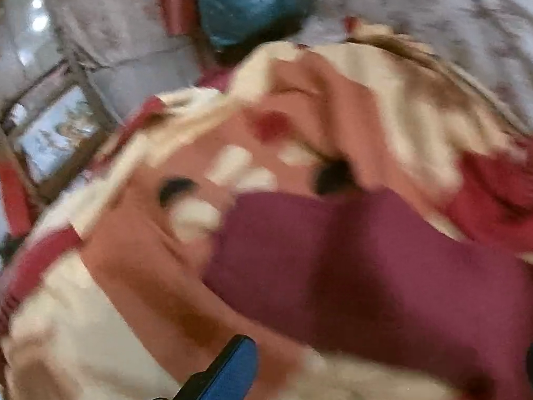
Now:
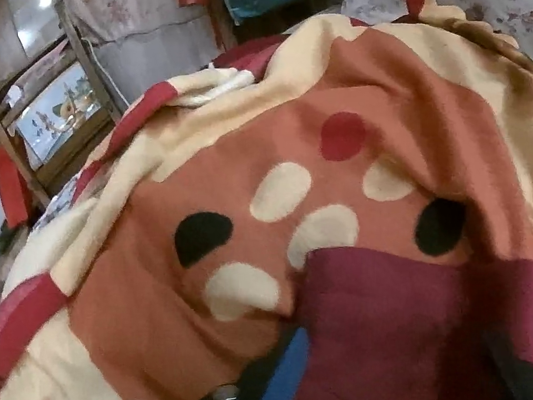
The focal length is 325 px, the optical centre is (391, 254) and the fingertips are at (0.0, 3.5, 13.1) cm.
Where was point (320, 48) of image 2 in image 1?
[265, 69]
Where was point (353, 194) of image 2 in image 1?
[275, 163]
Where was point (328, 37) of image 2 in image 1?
[272, 60]
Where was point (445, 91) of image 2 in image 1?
[346, 90]
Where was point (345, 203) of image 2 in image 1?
[270, 169]
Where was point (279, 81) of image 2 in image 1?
[235, 95]
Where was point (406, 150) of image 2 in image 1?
[311, 132]
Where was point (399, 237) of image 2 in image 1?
[302, 186]
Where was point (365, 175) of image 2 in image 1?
[284, 150]
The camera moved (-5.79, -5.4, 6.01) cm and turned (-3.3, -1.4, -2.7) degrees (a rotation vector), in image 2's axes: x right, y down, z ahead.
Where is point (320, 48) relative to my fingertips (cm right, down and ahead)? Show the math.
Same point in image 1: (265, 69)
Lens distortion: too large to triangulate
Depth by eye ≈ 20.5 cm
Right of the camera ≈ -5.4 cm
Down from the camera ≈ -15.4 cm
From the fingertips = (right, down, depth) − fingertips = (-5.4, -15.4, 20.5) − (0.0, 3.5, 13.1) = (-5.4, -18.9, 7.4) cm
Is that point where the fingertips would close? no
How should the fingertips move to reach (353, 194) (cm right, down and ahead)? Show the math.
Same point in image 1: (275, 163)
Lens distortion: too large to triangulate
Depth by eye ≈ 16.1 cm
Right of the camera = (x − centre x) × depth ÷ focal length = (353 − 391) × 16.1 ÷ 325 = -1.9 cm
Down from the camera = (y − centre y) × depth ÷ focal length = (194 − 254) × 16.1 ÷ 325 = -3.0 cm
From the fingertips = (right, down, depth) − fingertips = (-1.9, -3.0, 16.1) − (0.0, 3.5, 13.1) = (-1.9, -6.5, 3.0) cm
Is that point where the fingertips would close? no
